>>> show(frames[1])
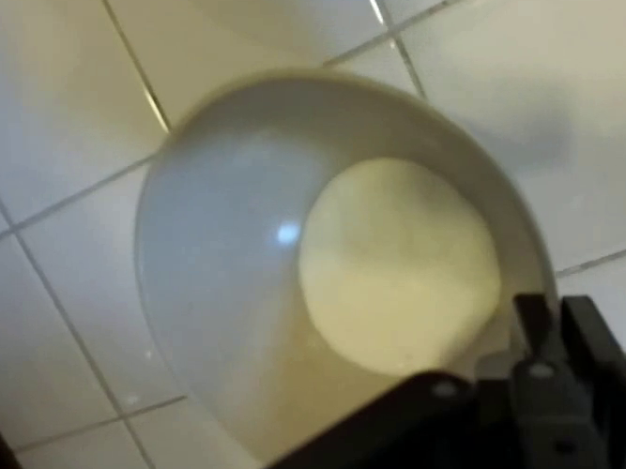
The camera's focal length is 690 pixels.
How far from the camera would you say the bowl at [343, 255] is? Estimated at 25.3 cm.
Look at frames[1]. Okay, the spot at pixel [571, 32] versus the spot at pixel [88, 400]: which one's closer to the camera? The spot at pixel [571, 32] is the nearer one.
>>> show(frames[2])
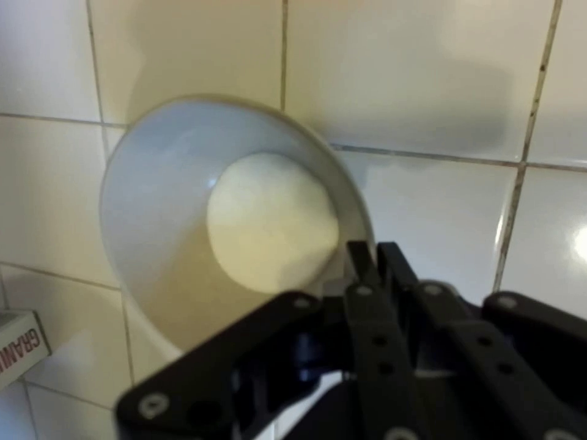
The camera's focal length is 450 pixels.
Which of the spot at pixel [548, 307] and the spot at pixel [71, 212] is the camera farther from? The spot at pixel [71, 212], by depth.
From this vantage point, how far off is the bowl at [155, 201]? Depth: 22.4 cm.
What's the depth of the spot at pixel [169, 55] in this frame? The camera is 23.4 cm from the spot at pixel [169, 55].
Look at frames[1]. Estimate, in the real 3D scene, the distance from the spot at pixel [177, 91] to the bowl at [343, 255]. My estimate is 11.3 cm.
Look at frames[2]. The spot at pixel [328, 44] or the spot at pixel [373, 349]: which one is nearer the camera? Going with the spot at pixel [373, 349].
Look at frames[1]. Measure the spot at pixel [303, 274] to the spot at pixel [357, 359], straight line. approx 3.8 cm
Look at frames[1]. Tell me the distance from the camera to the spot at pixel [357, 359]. Roughly 26.0 cm from the viewpoint.
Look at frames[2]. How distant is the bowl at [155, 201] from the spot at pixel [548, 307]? About 17.5 cm apart.
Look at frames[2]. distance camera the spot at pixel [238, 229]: It's 24.3 cm away.
